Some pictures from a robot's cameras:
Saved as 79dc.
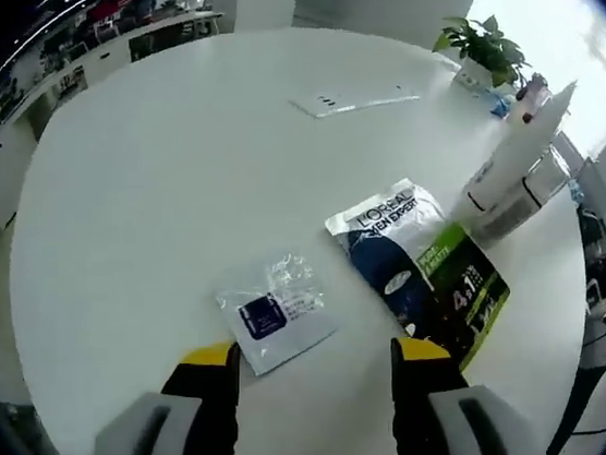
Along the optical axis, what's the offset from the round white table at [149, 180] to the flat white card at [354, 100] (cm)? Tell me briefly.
By about 11.1 centimeters.
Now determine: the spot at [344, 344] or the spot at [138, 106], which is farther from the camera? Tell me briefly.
The spot at [138, 106] is deeper.
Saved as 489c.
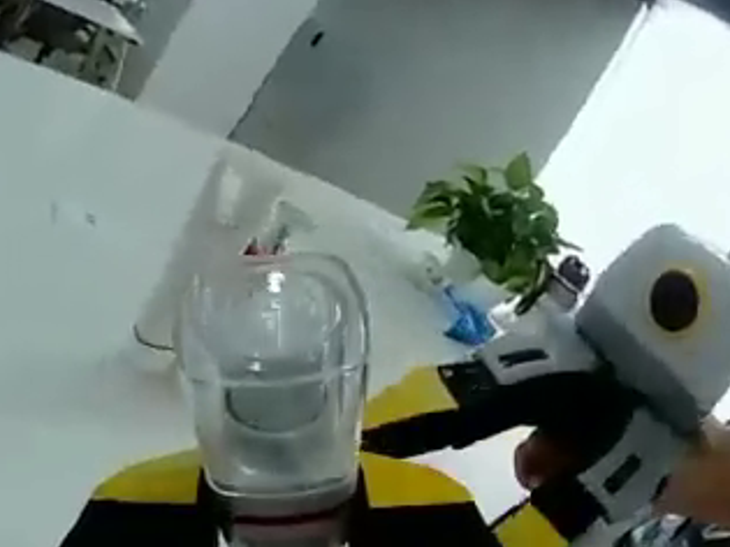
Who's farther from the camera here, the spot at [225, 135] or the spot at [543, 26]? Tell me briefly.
I think the spot at [225, 135].
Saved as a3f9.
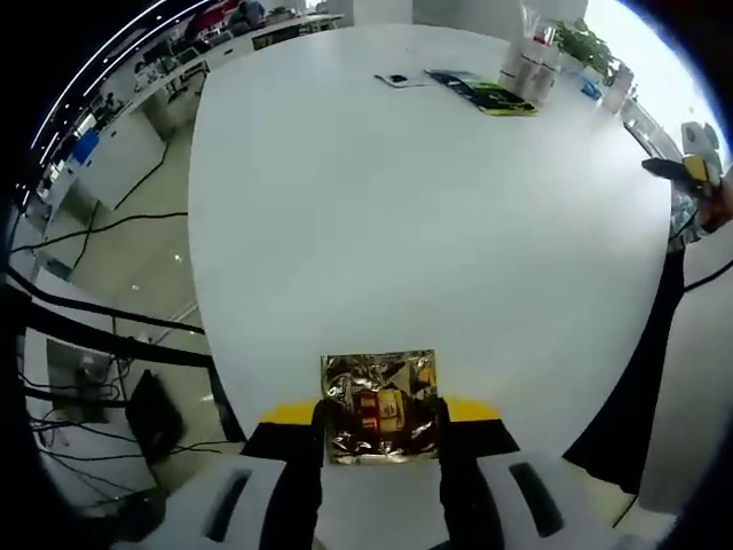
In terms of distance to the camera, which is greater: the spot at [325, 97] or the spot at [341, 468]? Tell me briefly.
The spot at [325, 97], by depth.
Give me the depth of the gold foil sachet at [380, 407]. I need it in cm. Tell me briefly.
Approximately 11.0 centimeters.
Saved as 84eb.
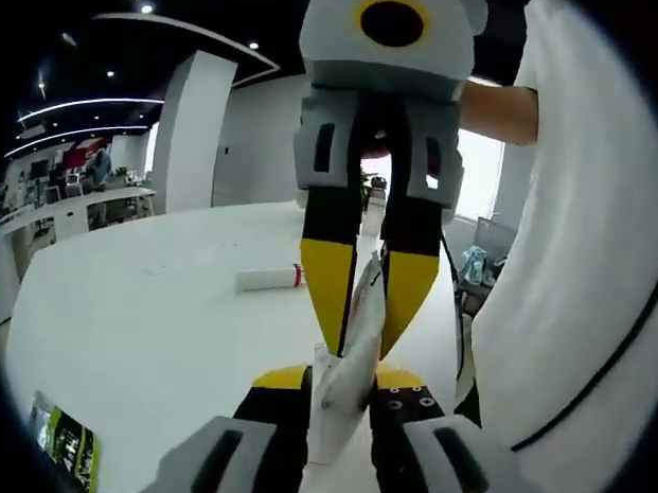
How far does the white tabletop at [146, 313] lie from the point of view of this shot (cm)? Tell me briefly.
Estimated at 25.3 centimeters.
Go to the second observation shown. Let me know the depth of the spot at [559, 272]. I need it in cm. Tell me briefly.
The spot at [559, 272] sits about 94.4 centimeters away.
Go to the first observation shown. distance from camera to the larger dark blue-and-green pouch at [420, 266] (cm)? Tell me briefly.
Approximately 15.5 centimeters.
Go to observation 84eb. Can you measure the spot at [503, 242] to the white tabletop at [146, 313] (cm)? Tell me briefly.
204.8 centimeters
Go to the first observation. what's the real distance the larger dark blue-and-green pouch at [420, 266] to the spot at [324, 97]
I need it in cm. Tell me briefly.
The distance is about 24.8 centimeters.
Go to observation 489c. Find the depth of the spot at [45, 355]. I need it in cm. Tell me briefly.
Approximately 29.2 centimeters.
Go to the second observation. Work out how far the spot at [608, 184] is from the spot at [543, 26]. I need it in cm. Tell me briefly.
Approximately 102.4 centimeters.
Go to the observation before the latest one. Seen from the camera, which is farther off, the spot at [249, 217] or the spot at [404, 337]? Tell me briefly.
Looks like the spot at [249, 217].
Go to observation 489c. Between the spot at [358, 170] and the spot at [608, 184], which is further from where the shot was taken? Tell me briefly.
It's the spot at [358, 170].
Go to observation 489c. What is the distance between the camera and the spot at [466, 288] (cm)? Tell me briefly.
94.4 centimeters.
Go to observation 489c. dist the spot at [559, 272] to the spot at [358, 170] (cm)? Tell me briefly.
It's about 231.4 centimeters.
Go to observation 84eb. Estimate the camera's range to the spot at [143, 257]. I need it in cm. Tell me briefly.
Close to 42.0 centimeters.
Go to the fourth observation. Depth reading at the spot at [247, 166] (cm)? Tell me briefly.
The camera is 302.4 centimeters from the spot at [247, 166].
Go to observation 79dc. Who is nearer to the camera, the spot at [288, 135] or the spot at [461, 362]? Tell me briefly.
The nearer one is the spot at [461, 362].
